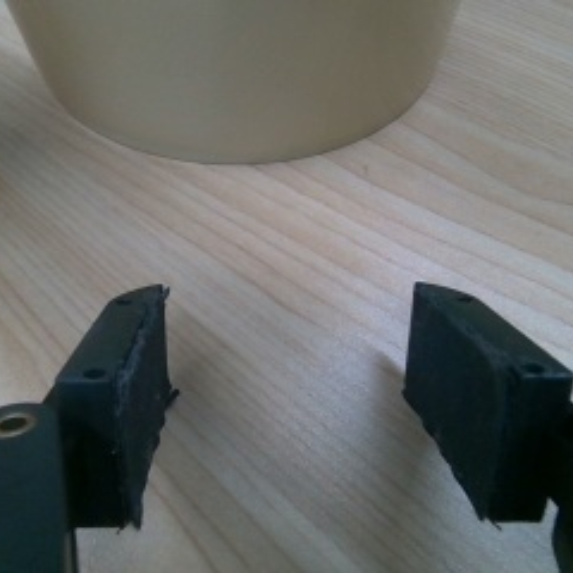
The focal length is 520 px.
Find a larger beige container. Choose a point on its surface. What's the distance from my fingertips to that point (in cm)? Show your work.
Where the fingertips would meet: pixel (286, 316), depth ≈ 11.2 cm
Larger beige container: pixel (208, 79), depth ≈ 12.1 cm
Forward = object depth - fingertip depth = 12.1 - 11.2 = 0.9 cm
Right of the fingertips ≈ -1.7 cm
Down from the fingertips ≈ -5.5 cm
Distance = √(forward² + right² + down²) = √(0.9² + (-1.7)² + (-5.5)²) = 5.8 cm
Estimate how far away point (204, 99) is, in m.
0.126
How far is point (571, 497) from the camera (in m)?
0.063
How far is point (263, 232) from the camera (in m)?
0.131
